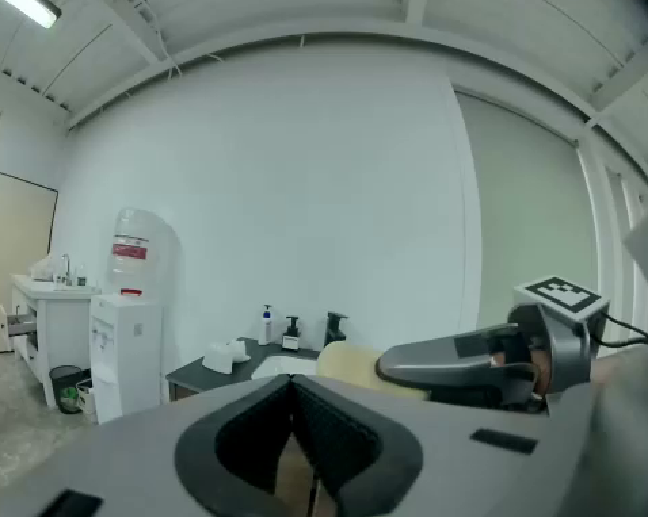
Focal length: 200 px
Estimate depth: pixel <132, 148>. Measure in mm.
1098mm

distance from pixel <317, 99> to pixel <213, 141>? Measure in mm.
654mm

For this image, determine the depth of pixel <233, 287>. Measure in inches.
34.8in

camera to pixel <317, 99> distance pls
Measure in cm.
103.8cm

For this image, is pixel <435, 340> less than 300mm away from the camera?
yes

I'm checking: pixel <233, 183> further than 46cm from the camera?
yes

